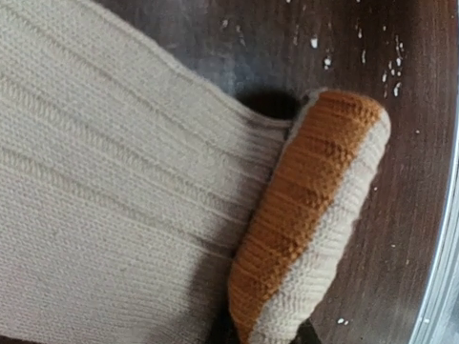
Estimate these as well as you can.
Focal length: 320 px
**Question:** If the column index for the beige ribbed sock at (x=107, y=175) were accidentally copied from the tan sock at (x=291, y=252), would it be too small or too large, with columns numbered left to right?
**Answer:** Too large

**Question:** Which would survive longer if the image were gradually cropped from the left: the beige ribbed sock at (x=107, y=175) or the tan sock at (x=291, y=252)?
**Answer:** The tan sock

